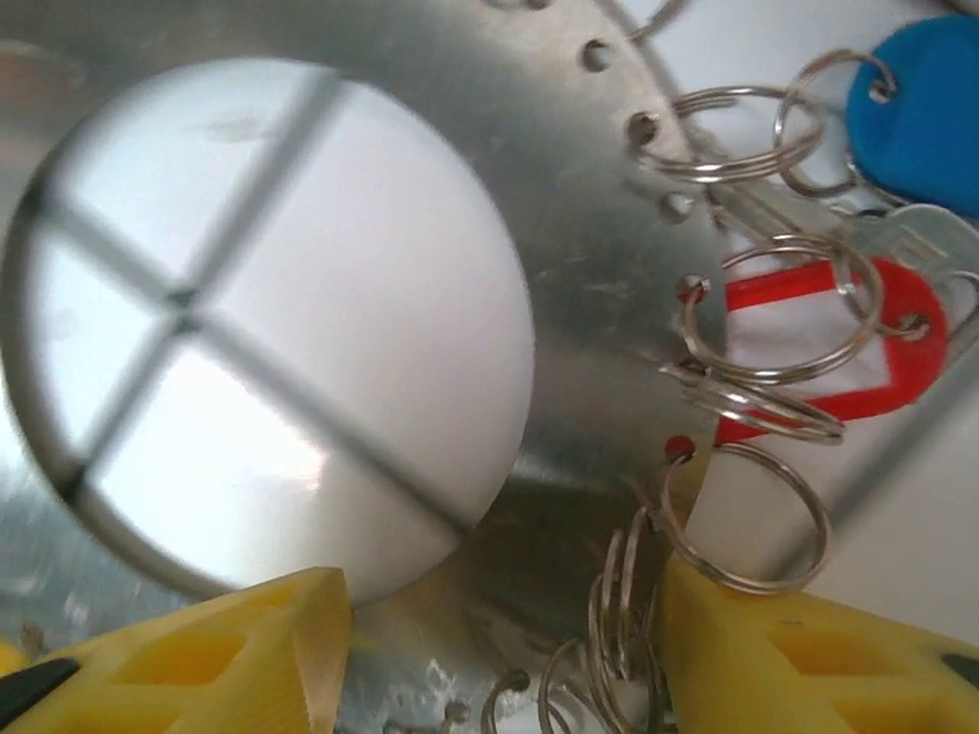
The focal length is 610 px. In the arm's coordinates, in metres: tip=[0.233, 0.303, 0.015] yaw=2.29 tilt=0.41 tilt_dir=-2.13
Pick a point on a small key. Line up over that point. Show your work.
Small key: at (926, 237)
Going straight down, the gripper lands at: (502, 596)
Gap right in the image: about 0.057 m
Gap up in the image: about 0.052 m
Image right, in the arm's axes = (cos(yaw), sin(yaw)) = (cos(2.29), sin(2.29)) = (-0.659, 0.752)
Image up, in the arm's axes = (-sin(yaw), cos(yaw)) = (-0.752, -0.659)
Move = gap right * image right + gap up * image up = 0.057 * (-0.659, 0.752) + 0.052 * (-0.752, -0.659) = (-0.077, 0.009) m
New position = tip + move = (0.233, 0.303) + (-0.077, 0.009) = (0.156, 0.312) m
Distance to move = sqrt((-0.077)^2 + 0.009^2) = 0.078 m
Lined up before the move (within 0.02 m)? 0.078 >= 0.02, so no
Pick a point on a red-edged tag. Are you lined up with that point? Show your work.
Red-edged tag: at (915, 360)
Going straight down, the gripper lands at: (502, 596)
Gap right in the image: about 0.056 m
Gap up in the image: about 0.036 m
Image right, in the arm's axes = (cos(yaw), sin(yaw)) = (cos(2.29), sin(2.29)) = (-0.659, 0.752)
Image up, in the arm's axes = (-sin(yaw), cos(yaw)) = (-0.752, -0.659)
Move = gap right * image right + gap up * image up = 0.056 * (-0.659, 0.752) + 0.036 * (-0.752, -0.659) = (-0.064, 0.018) m
New position = tip + move = (0.233, 0.303) + (-0.064, 0.018) = (0.169, 0.321) m
Distance to move = sqrt((-0.064)^2 + 0.018^2) = 0.066 m
Lined up (within 0.02 m)? 0.066 >= 0.02, so no
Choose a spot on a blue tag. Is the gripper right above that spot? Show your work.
Blue tag: at (912, 141)
Going straight down, the gripper lands at: (502, 596)
Gap right in the image: about 0.055 m
Gap up in the image: about 0.064 m
Image right, in the arm's axes = (cos(yaw), sin(yaw)) = (cos(2.29), sin(2.29)) = (-0.659, 0.752)
Image up, in the arm's axes = (-sin(yaw), cos(yaw)) = (-0.752, -0.659)
Move = gap right * image right + gap up * image up = 0.055 * (-0.659, 0.752) + 0.064 * (-0.752, -0.659) = (-0.084, -0.001) m
New position = tip + move = (0.233, 0.303) + (-0.084, -0.001) = (0.149, 0.302) m
Distance to move = sqrt((-0.084)^2 + (-0.001)^2) = 0.084 m
Lined up (within 0.02 m)? 0.084 >= 0.02, so no
